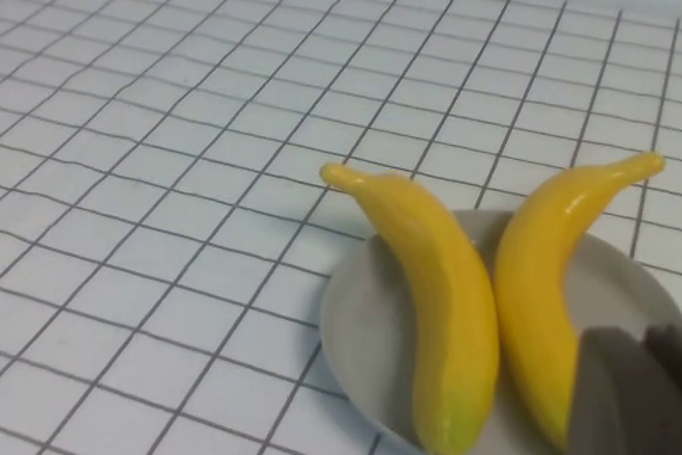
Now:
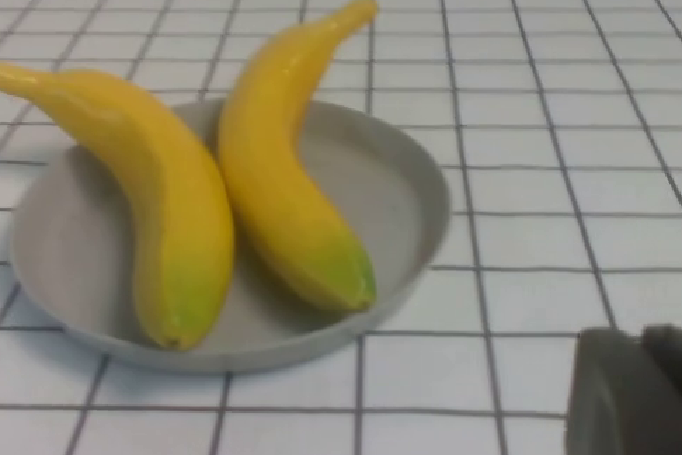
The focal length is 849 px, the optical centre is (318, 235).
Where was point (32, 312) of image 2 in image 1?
[327, 377]
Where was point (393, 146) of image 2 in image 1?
[651, 297]
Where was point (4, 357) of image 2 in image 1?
[304, 411]
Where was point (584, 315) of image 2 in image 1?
out of view
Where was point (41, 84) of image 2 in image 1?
[365, 186]
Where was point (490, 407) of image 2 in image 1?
out of view
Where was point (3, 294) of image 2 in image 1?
[307, 353]
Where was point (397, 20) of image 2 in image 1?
[679, 144]
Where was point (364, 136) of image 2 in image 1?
[625, 278]
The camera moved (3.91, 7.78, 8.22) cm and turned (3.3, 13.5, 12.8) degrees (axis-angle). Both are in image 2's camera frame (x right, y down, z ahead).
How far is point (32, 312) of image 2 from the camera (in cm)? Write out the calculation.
Same point in image 1: (327, 377)
Lens distortion: small
With the camera's turn undone = (327, 377) rotated by (-3.3, -13.5, -12.8) degrees = (163, 448)
Shift in y = 448 - 312 = 136 px
Pixels from centre = 448 - 235 = 213 px
Depth = (focal length * move down - pixels from centre * move ahead) / shift = (849 * 7.78 - 213 * 8.22) / 136 = (6605.22 - 1750.86) / 136 = 4854.36 / 136 = 35.7 cm
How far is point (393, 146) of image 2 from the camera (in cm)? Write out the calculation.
Same point in image 1: (651, 297)
Lens distortion: small
With the camera's turn undone = (651, 297) rotated by (-3.3, -13.5, -12.8) degrees = (449, 291)
Shift in y = 291 - 146 = 145 px
Pixels from centre = 291 - 235 = 56 px
Depth = (focal length * move down - pixels from centre * move ahead) / shift = (849 * 7.78 - 56 * 8.22) / 145 = (6605.22 - 460.32) / 145 = 6144.9 / 145 = 42.4 cm
